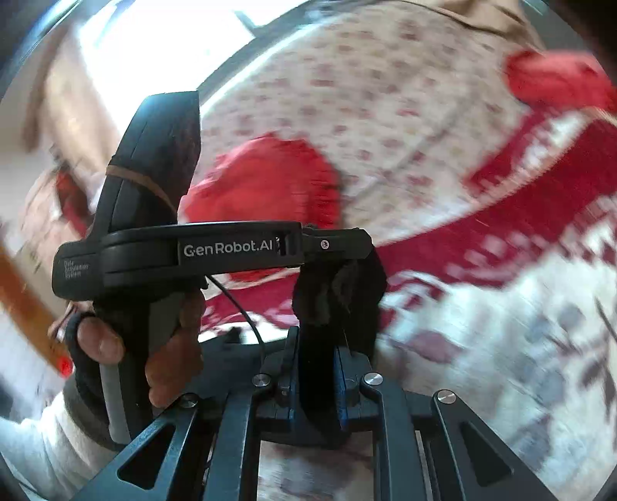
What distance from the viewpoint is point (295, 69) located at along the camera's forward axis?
0.45 metres

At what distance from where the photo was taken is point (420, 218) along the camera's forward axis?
1.302 feet

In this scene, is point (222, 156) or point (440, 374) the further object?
point (222, 156)

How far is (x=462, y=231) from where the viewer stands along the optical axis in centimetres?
24.4

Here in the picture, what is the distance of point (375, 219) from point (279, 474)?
481 mm

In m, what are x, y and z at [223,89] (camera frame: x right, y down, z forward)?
(-0.277, -0.587, 0.558)

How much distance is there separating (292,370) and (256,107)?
2.220 feet

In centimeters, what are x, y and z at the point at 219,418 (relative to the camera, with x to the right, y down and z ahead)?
(-3.1, 4.9, 6.6)

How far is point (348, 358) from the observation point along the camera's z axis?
99 millimetres

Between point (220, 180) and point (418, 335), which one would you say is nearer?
point (418, 335)

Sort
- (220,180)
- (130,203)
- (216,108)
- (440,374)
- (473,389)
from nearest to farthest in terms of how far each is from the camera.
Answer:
(130,203), (473,389), (440,374), (220,180), (216,108)

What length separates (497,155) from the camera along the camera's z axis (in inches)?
11.63

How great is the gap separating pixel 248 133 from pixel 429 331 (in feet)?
2.10

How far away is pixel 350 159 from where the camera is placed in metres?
0.48

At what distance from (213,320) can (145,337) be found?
1.261 ft

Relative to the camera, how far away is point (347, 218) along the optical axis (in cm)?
51.6

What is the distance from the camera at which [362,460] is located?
5.45 inches

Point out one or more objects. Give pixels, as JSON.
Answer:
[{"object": "pants", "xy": [339, 293]}]
